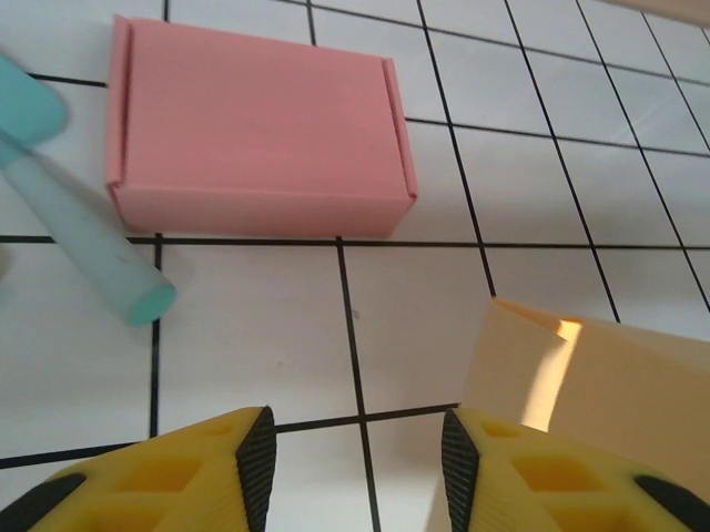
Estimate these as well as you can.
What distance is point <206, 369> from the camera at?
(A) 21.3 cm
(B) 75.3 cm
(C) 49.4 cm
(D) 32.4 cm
A
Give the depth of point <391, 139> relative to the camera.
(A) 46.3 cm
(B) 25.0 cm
B
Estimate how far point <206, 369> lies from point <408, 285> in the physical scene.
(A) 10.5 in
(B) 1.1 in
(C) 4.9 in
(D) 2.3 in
C
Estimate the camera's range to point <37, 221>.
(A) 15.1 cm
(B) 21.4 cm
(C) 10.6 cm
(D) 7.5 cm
B
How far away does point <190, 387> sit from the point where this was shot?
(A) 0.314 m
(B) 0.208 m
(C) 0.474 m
B
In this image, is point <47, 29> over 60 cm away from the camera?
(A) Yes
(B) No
B
